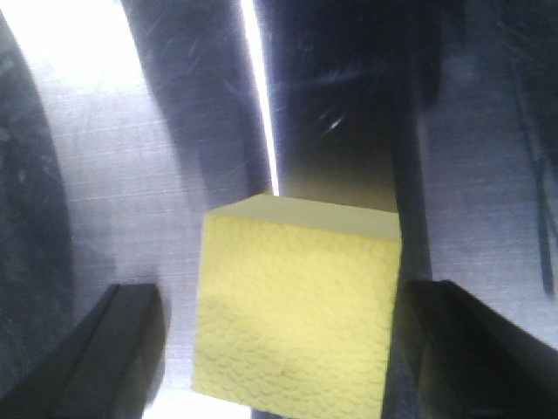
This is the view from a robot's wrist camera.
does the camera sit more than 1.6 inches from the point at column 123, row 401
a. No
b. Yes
b.
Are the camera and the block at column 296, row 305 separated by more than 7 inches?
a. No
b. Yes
a.
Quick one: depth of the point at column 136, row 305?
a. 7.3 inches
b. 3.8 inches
b.
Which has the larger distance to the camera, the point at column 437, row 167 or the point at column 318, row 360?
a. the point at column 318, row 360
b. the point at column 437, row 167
b.
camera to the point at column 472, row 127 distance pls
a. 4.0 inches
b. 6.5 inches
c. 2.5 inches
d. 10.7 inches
b.
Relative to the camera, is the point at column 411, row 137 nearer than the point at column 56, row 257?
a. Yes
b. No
a.
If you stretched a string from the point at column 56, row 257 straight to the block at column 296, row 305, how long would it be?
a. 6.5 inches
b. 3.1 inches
a.
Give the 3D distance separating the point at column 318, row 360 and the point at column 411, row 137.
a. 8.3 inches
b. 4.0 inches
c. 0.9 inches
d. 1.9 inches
b.
